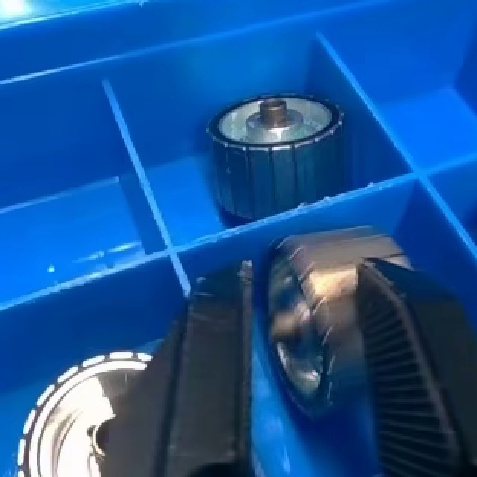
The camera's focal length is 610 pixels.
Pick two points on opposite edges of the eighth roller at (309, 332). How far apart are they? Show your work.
True size ≈ 3.4 cm
Endpoints: (286, 390), (353, 229)
Size in the image = √((353 − 286)² + (390 − 229)²) = 174 px
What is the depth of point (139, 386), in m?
0.070
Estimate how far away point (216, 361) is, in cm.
7.1
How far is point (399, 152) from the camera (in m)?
0.134
